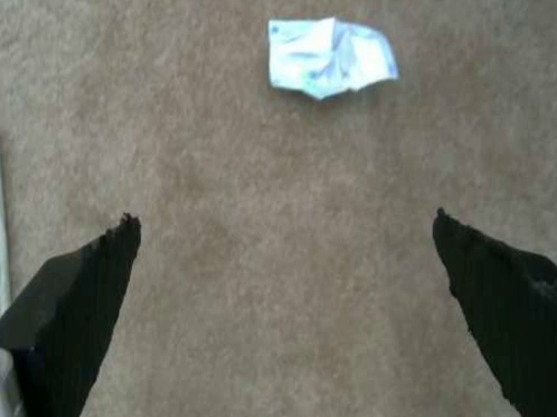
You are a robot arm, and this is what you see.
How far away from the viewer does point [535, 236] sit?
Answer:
About 39.9 cm.
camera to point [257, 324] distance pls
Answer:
It's about 30.4 cm away.
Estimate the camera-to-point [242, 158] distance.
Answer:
35.0 cm, roughly.
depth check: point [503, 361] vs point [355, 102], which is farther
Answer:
Looks like point [355, 102].
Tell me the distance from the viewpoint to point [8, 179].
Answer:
I'd say 29.4 cm.
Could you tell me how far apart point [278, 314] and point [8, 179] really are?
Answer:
About 24.5 cm.
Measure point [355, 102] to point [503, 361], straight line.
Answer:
approx 32.8 cm
